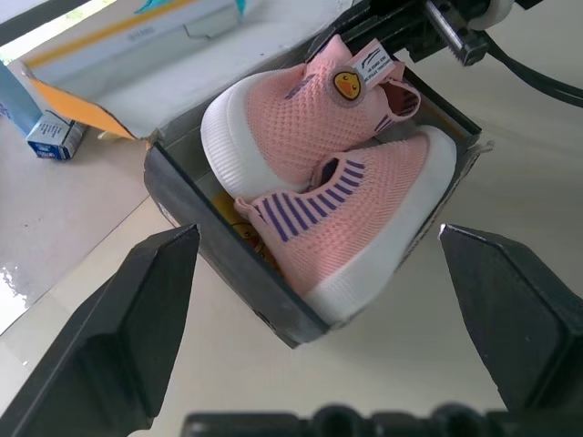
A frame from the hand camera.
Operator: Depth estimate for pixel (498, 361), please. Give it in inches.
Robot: 3.0 inches
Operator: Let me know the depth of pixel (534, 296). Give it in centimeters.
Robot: 6.7 centimeters
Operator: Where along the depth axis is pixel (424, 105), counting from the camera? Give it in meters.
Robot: 0.217 meters
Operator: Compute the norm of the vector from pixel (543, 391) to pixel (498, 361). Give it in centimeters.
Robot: 1.1 centimeters
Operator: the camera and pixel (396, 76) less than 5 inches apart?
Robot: No
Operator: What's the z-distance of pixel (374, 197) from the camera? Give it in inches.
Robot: 6.7 inches
